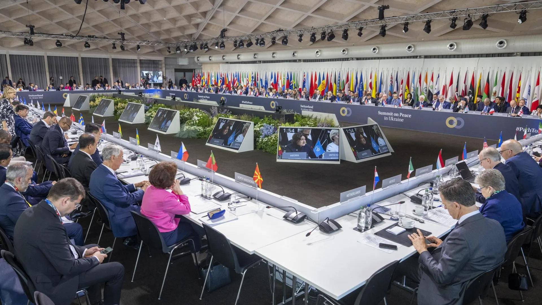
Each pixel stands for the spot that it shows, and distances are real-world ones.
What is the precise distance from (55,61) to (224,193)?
26.0 metres

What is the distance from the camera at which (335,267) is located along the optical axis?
244 centimetres

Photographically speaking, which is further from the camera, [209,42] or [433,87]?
[209,42]

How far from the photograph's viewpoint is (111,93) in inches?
716

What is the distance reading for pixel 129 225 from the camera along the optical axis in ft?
11.9

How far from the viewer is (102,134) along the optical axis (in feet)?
24.3

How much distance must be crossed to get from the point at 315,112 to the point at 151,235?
29.8 ft

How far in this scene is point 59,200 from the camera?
7.73 ft

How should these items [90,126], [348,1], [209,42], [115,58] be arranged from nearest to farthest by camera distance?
1. [90,126]
2. [348,1]
3. [209,42]
4. [115,58]

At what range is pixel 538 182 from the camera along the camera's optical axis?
382cm

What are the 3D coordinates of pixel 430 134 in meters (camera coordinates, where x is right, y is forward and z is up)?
(5.27, 11.19, 0.58)

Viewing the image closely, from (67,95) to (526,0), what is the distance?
21445 mm

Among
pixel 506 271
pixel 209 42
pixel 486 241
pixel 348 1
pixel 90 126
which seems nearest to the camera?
pixel 486 241

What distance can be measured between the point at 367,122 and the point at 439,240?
1067 centimetres

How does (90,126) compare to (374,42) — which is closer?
(90,126)

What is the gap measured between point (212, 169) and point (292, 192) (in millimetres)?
2018

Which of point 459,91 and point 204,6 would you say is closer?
point 459,91

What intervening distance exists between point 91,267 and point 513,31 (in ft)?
48.6

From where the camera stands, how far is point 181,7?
19.0 m

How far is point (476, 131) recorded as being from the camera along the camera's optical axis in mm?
10344

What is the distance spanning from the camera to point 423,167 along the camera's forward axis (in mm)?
4328

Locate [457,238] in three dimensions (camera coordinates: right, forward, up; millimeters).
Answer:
(1230, 2230, -565)

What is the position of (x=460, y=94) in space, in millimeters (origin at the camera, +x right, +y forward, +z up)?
(8284, 14758, 2531)
